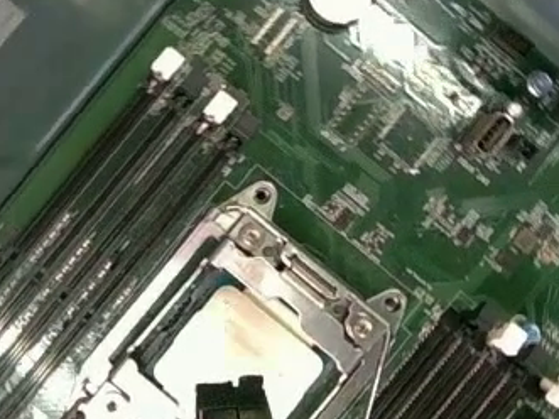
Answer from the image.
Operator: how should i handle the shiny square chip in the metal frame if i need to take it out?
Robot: release the metal frame first, then lift the chip straight up by its edges without touching the contacts underneath.
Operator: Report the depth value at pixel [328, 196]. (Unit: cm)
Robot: 22.4
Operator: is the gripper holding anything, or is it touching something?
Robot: it doesn't look like it's holding anything, and i can't tell if it's touching what's below it
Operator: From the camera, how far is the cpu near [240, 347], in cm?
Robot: 21.6
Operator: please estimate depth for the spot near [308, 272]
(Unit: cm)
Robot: 21.8
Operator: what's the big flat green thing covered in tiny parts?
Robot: it's a circuit board, a computer motherboard by the look of it.
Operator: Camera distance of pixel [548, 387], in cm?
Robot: 22.5
